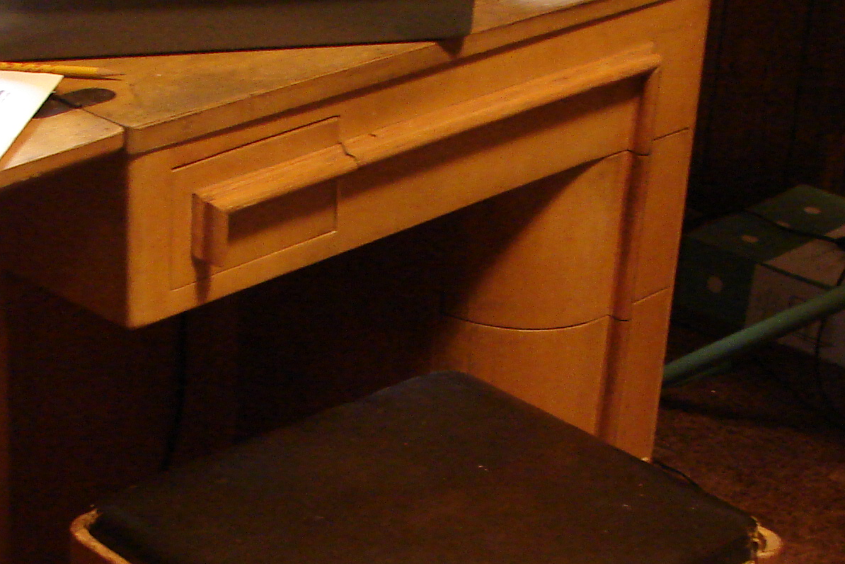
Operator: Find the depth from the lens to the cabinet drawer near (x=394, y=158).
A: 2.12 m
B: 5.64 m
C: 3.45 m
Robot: A
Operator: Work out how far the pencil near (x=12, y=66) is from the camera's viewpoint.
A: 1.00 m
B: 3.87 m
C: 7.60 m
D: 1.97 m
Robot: D
